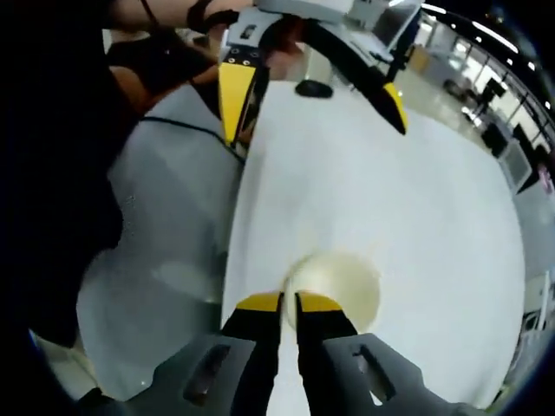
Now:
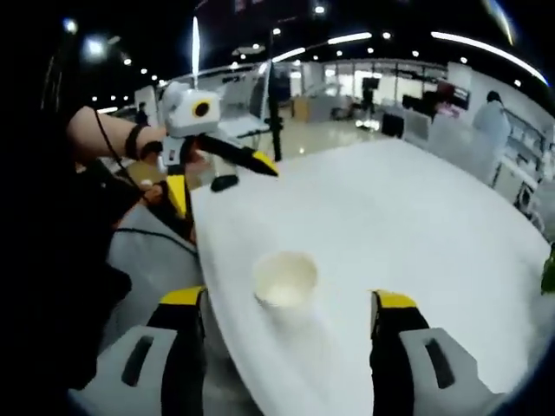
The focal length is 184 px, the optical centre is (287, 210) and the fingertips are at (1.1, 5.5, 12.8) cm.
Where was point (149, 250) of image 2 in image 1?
[181, 147]
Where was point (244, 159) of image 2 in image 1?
[368, 82]
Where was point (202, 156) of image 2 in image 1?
[301, 50]
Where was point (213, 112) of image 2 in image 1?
[343, 1]
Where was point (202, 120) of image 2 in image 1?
[320, 3]
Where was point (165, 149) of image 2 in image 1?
[240, 22]
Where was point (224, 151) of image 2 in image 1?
[340, 56]
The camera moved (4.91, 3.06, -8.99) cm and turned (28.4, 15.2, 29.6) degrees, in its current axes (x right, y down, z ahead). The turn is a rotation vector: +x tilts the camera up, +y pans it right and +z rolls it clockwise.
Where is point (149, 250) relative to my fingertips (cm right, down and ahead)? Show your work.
Match in image 1: (181, 147)
Lens distortion: too large to triangulate
Depth by eye ≈ 24.2 cm
Right of the camera ≈ -23.3 cm
Down from the camera ≈ 6.6 cm
From the fingertips = (right, down, depth) - fingertips = (-23.3, 6.6, 24.2) - (1.1, 5.5, 12.8) = (-24.4, 1.1, 11.4) cm
Between the fingers? no
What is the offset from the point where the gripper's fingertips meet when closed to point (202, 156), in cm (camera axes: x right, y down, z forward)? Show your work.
Match in image 1: (301, 50)
Lens distortion: too large to triangulate
Depth by eye ≈ 27.2 cm
Right of the camera ≈ -14.0 cm
Down from the camera ≈ -9.0 cm
From the fingertips = (right, down, depth) - fingertips = (-14.0, -9.0, 27.2) - (1.1, 5.5, 12.8) = (-15.1, -14.5, 14.4) cm
Between the fingers? no
